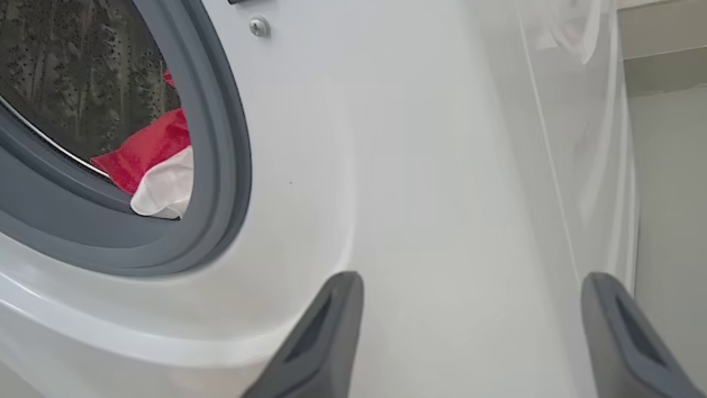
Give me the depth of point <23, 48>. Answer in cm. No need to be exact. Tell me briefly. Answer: Depth: 53 cm.
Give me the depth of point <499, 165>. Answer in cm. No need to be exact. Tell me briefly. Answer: Depth: 22 cm.
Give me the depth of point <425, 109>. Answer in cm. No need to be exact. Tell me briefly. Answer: Depth: 21 cm.
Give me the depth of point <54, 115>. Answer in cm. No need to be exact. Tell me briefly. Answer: Depth: 55 cm.
